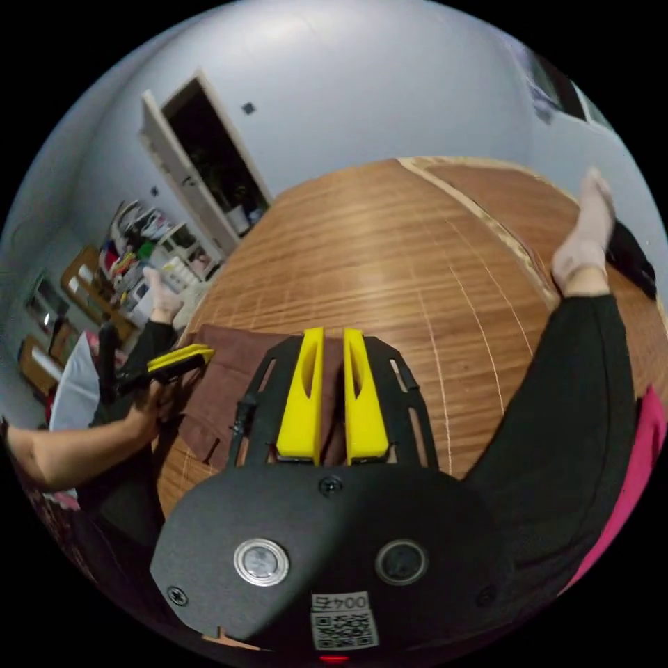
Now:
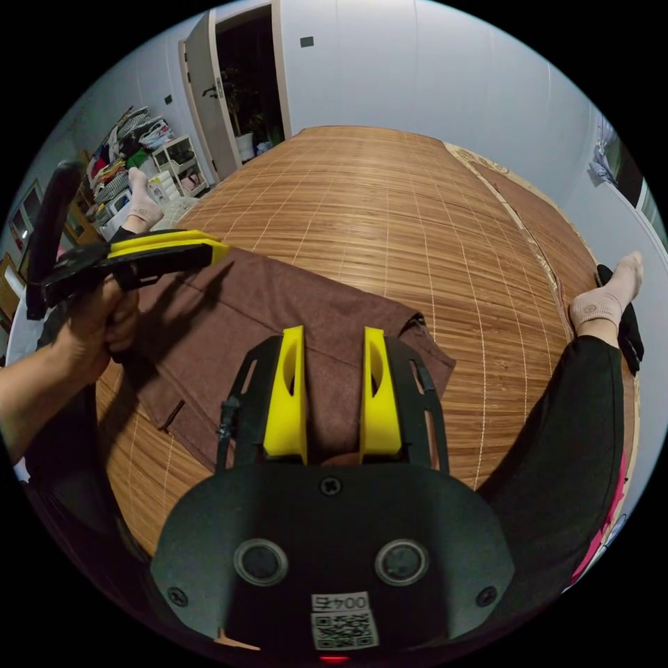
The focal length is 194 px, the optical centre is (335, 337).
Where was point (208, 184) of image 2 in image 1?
[217, 261]
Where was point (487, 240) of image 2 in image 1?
[439, 249]
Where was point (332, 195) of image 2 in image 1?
[303, 262]
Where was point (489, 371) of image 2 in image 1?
[445, 374]
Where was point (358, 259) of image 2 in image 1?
[323, 313]
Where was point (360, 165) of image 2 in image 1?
[324, 222]
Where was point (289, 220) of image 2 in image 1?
[273, 295]
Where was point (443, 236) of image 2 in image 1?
[393, 265]
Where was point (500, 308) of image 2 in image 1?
[454, 311]
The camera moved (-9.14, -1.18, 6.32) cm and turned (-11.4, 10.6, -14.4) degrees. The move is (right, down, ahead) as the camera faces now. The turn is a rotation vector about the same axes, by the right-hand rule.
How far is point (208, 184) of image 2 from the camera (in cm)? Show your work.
Match in image 1: (217, 261)
Lens distortion: too large to triangulate
Estimated depth: about 164.1 cm
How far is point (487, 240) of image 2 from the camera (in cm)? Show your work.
Match in image 1: (439, 249)
Lens distortion: too large to triangulate
Estimated depth: about 26.7 cm
